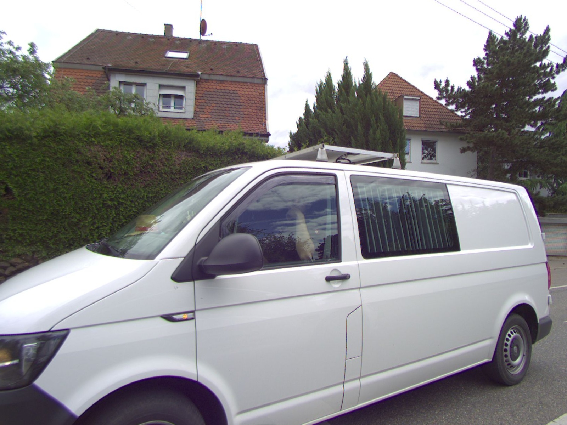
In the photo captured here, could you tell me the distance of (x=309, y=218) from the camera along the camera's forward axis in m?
2.49

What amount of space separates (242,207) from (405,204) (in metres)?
1.53

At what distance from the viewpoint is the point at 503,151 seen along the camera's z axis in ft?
71.1

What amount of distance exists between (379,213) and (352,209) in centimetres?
38

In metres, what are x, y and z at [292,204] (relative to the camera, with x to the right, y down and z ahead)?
(0.06, -0.06, 2.45)

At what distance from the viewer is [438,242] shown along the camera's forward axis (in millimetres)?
2953

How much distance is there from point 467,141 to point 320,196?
83.1 feet

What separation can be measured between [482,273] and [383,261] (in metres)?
1.23

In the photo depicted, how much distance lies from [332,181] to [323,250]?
0.47m

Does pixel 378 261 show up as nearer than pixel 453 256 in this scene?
Yes

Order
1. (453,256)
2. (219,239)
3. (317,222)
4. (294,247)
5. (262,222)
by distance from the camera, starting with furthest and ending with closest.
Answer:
(262,222) → (453,256) → (317,222) → (294,247) → (219,239)

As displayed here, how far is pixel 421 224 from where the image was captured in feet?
9.52

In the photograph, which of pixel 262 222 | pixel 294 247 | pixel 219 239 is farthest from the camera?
pixel 262 222

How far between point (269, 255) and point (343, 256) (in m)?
0.57

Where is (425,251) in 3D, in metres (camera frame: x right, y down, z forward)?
(1.10, 0.29, 2.75)

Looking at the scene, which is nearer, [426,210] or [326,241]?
[326,241]

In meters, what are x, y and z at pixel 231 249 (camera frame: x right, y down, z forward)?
(-0.54, 0.38, 3.63)

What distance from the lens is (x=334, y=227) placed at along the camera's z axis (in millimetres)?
2340

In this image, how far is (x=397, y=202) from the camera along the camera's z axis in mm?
2812

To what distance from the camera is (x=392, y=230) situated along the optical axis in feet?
8.90

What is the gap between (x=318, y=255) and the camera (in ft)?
7.68

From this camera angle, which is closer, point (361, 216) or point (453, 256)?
point (361, 216)

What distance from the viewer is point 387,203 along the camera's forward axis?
2.74m
